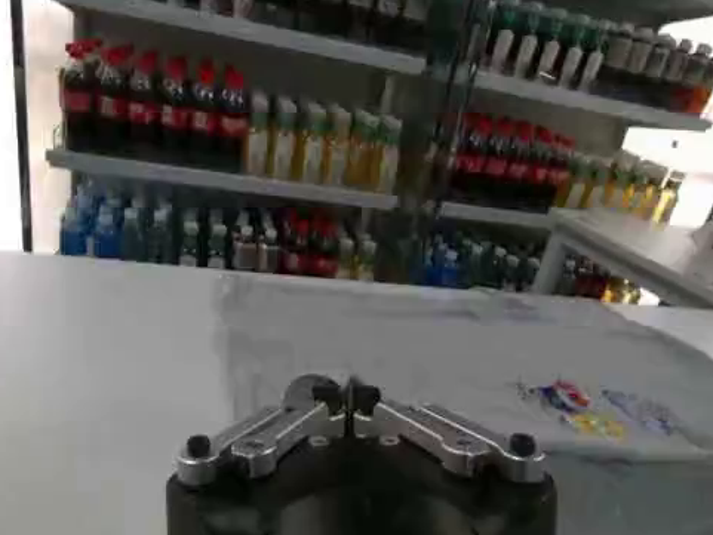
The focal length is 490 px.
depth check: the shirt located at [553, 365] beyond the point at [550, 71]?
Nope

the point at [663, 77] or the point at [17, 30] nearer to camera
The point at [17, 30]

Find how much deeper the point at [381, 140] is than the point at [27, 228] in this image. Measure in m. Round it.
0.3 metres

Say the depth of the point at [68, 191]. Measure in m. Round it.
1.4 metres

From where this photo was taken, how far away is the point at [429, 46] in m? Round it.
1.3 metres

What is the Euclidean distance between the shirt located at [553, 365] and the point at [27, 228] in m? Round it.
1.1 metres

